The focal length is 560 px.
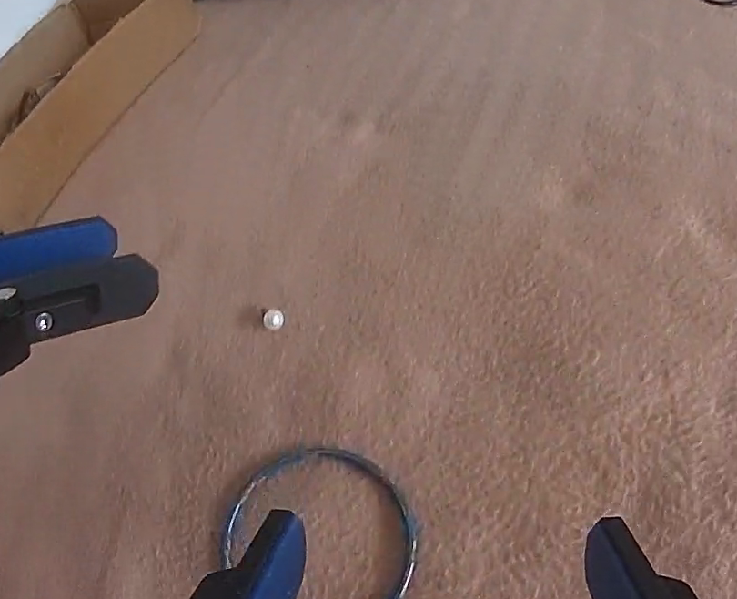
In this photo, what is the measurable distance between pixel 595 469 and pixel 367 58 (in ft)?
0.903

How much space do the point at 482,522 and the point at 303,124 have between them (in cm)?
22.9

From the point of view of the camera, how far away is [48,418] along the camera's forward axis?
23.6cm

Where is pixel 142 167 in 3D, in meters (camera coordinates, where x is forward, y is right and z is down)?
(0.321, -0.140, -0.084)

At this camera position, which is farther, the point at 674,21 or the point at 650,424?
the point at 674,21

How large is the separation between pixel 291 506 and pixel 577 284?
0.446 ft

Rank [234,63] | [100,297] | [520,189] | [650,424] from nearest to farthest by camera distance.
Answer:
[100,297] → [650,424] → [520,189] → [234,63]

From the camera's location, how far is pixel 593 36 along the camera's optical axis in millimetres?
305

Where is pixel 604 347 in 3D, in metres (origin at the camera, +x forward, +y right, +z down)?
(0.191, 0.086, 0.016)

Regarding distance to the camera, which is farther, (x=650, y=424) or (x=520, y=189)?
(x=520, y=189)

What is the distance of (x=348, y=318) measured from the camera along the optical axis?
0.224 metres

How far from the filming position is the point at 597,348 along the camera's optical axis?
0.192 meters

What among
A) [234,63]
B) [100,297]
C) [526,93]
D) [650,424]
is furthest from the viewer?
[234,63]

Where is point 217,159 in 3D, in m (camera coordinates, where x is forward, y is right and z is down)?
(0.304, -0.087, -0.080)

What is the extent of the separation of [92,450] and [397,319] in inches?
5.71

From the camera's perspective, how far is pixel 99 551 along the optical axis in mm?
193

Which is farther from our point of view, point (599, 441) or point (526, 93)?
point (526, 93)

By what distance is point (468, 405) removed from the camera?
0.193 meters

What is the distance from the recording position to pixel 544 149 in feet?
0.831

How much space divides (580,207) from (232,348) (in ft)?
0.525

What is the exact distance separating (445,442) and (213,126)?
0.243m

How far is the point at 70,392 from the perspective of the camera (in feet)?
0.786

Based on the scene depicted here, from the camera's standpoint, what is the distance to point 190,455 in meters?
0.207
